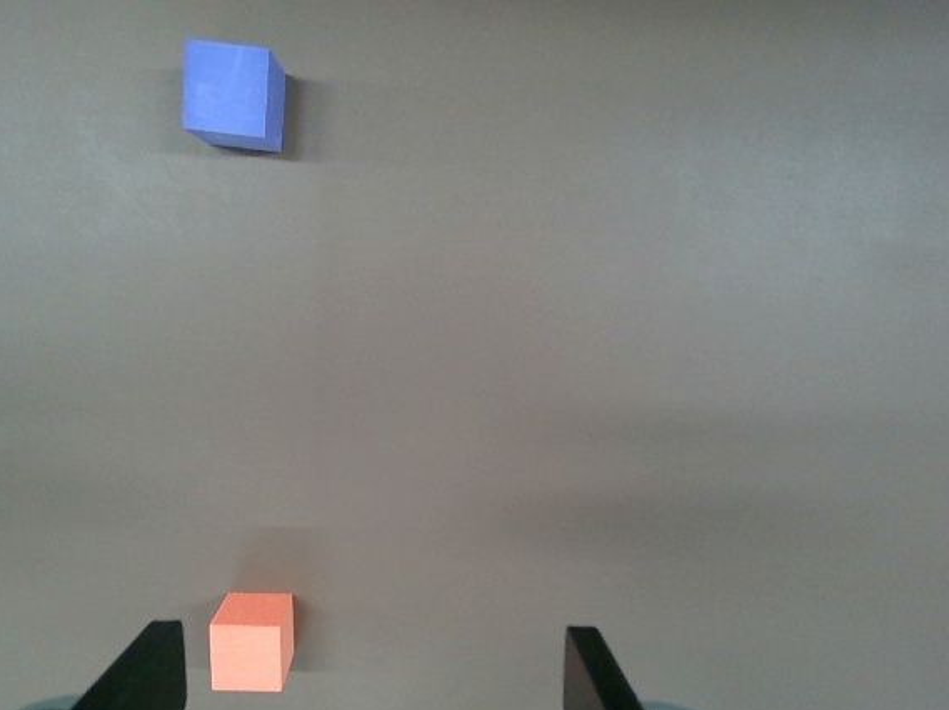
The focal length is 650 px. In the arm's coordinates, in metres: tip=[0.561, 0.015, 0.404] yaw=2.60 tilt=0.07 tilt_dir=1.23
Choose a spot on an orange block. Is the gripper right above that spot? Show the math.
Orange block: at (254, 624)
Where the gripper would land: (399, 388)
Offset right in the picture ≈ -0.127 m
Offset up in the picture ≈ -0.195 m
Picture right, in the arm's axes = (cos(yaw), sin(yaw)) = (cos(2.60), sin(2.60)) = (-0.857, 0.516)
Picture up, in the arm's axes = (-sin(yaw), cos(yaw)) = (-0.516, -0.857)
Move = offset right · picture right + offset up · picture up = -0.127 · (-0.857, 0.516) + (-0.195) · (-0.516, -0.857) = (0.209, 0.102) m
New position = tip + move = (0.561, 0.015) + (0.209, 0.102) = (0.770, 0.117) m
Length of the move = √(0.209² + 0.102²) = 0.233 m
Lined up (within 0.02 m)? 0.233 ≥ 0.02, so no
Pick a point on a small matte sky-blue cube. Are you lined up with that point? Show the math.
Small matte sky-blue cube: at (235, 82)
Where the gripper would land: (399, 388)
Offset right in the picture ≈ -0.110 m
Offset up in the picture ≈ 0.230 m
Picture right, in the arm's axes = (cos(yaw), sin(yaw)) = (cos(2.60), sin(2.60)) = (-0.857, 0.516)
Picture up, in the arm's axes = (-sin(yaw), cos(yaw)) = (-0.516, -0.857)
Move = offset right · picture right + offset up · picture up = -0.110 · (-0.857, 0.516) + 0.230 · (-0.516, -0.857) = (-0.024, -0.254) m
New position = tip + move = (0.561, 0.015) + (-0.024, -0.254) = (0.537, -0.239) m
Length of the move = √((-0.024)² + (-0.254)²) = 0.255 m
Lined up (within 0.02 m)? 0.255 ≥ 0.02, so no
